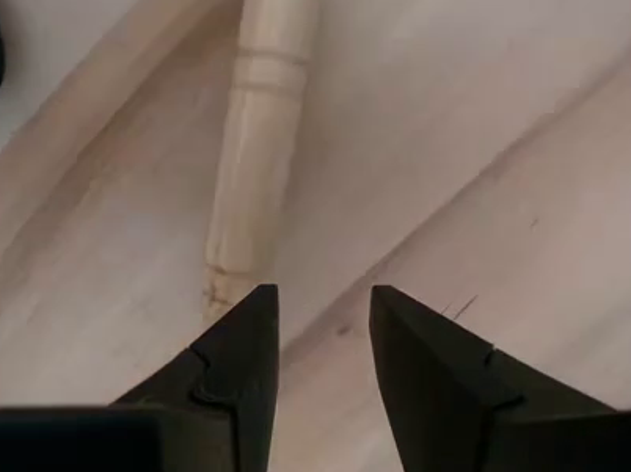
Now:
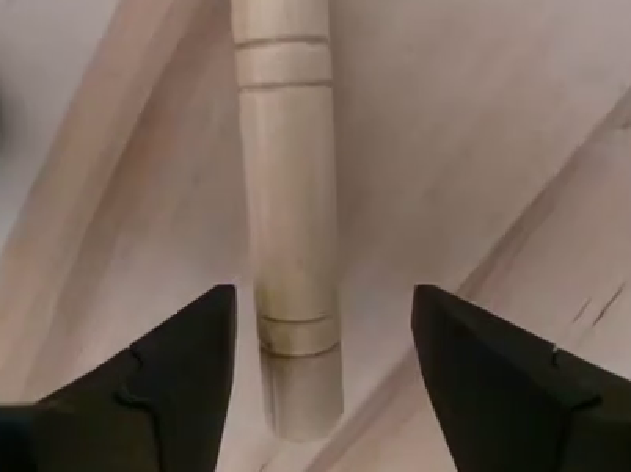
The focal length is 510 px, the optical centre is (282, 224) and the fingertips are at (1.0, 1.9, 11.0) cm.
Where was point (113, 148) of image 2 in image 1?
[107, 108]
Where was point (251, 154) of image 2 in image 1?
[231, 138]
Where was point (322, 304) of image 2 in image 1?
[259, 266]
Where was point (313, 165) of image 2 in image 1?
[277, 155]
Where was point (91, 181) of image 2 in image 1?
[80, 132]
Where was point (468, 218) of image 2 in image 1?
[375, 224]
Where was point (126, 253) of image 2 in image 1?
[94, 198]
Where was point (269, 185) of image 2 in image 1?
[240, 164]
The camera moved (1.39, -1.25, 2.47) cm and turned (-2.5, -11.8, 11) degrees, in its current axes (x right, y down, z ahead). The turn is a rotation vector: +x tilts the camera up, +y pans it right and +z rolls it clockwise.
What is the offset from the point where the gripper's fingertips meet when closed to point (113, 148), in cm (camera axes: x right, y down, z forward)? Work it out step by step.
Match in image 1: (107, 108)
Lens distortion: small
Corrected for the turn = (107, 108) rotated by (2.5, 11.8, -11) degrees = (197, 115)
Shift in x = 197 - 113 = 84 px
Pixels from centre = 197 - 282 = -85 px
Depth = (focal length * move right - pixels from centre * move ahead) / shift = (510 * 1.39 - (-85) * 2.47) / 84 = (708.9 - (-209.95)) / 84 = 918.85 / 84 = 10.9 cm
Right of the camera = (x - centre x) * depth / focal length = (113 - 282) * 10.9 / 510 = -3.6 cm
Down from the camera = (y - centre y) * depth / focal length = (148 - 224) * 10.9 / 510 = -1.6 cm
From the fingertips = (right, down, depth) - fingertips = (-3.6, -1.6, 10.9) - (1.0, 1.9, 11.0) = (-4.6, -3.5, -0.1) cm
Would the fingertips close on that exact spot? no
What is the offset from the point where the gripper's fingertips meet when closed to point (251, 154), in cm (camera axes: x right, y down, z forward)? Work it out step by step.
Match in image 1: (231, 138)
Lens distortion: small
Corrected for the turn = (231, 138) rotated by (2.5, 11.8, -11) degrees = (318, 117)
Shift in x = 318 - 251 = 67 px
Pixels from centre = 318 - 282 = 36 px
Depth = (focal length * move right - pixels from centre * move ahead) / shift = (510 * 1.39 - 36 * 2.47) / 67 = (708.9 - 88.92) / 67 = 619.98 / 67 = 9.3 cm
Right of the camera = (x - centre x) * depth / focal length = (251 - 282) * 9.3 / 510 = -0.6 cm
Down from the camera = (y - centre y) * depth / focal length = (154 - 224) * 9.3 / 510 = -1.3 cm
From the fingertips = (right, down, depth) - fingertips = (-0.6, -1.3, 9.3) - (1.0, 1.9, 11.0) = (-1.6, -3.2, -1.7) cm
Would the fingertips close on that exact spot? no
